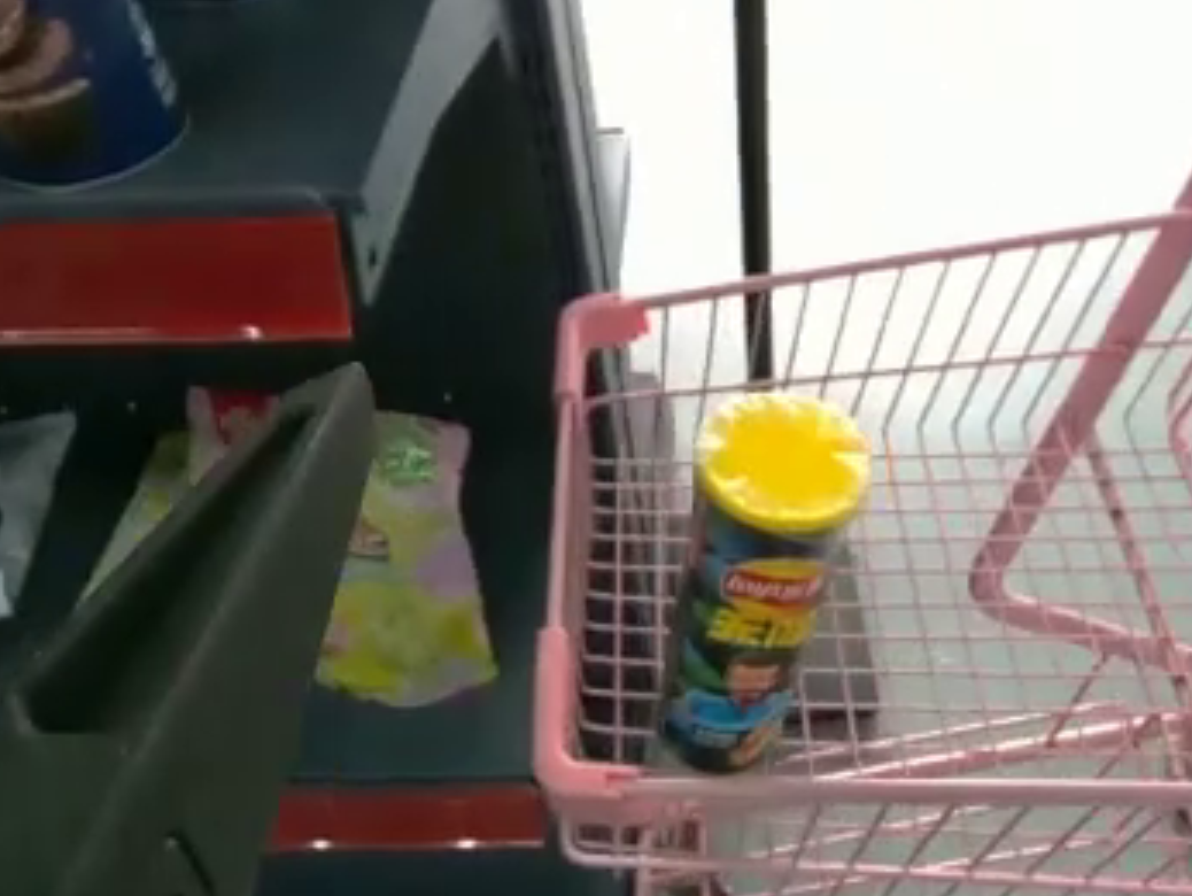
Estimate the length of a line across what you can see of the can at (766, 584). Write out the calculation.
True span ~ 5.8 cm
Endpoints: (685, 573), (821, 592)
Span in pixels = sqrt((821 - 685)**2 + (592 - 573)**2) = 137 px
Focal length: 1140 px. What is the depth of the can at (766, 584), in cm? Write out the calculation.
Depth = focal length * true span / span in pixels = 1140 * 5.8 / 137 = 48.3 cm
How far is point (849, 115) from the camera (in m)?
2.260
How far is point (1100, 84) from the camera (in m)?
2.323
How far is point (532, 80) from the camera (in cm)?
63.7
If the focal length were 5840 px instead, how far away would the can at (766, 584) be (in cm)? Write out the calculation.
Depth = focal length * true span / span in pixels = 5840 * 5.8 / 137 = 247.2 cm
